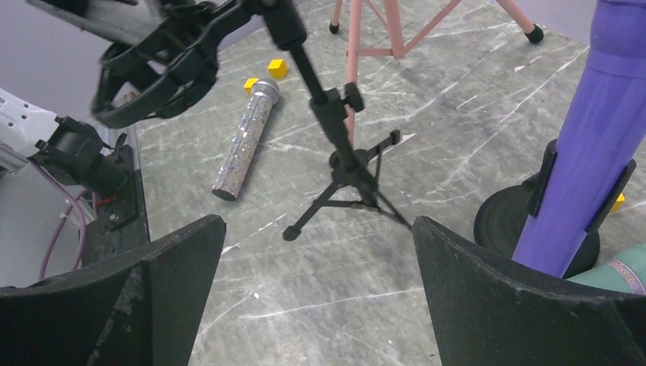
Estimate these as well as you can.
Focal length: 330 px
Please tell me whether the surface at <606, 232> or the tripod stand @ <346, 164> is farther from the camera. Answer in JSON. Answer: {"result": "surface at <606, 232>"}
How far is the surface at <302, 252> located from the surface at <187, 36>? Report lengths in centimeters. Round it. Answer in JSON. Answer: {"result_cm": 30}
what is distance of the surface at <458, 187> to the camera
Report lengths in centimeters. Round it. Answer in JSON. Answer: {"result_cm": 41}
